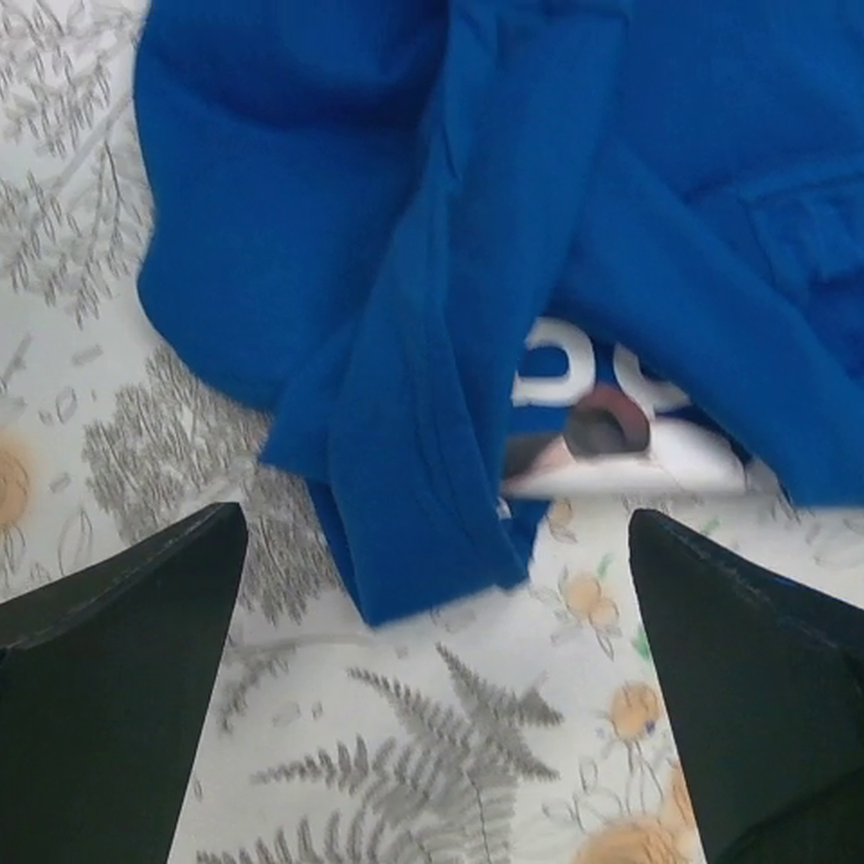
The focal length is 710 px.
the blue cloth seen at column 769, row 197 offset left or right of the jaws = right by 9.5 centimeters
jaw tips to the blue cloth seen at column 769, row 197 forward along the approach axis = 10.1 centimeters
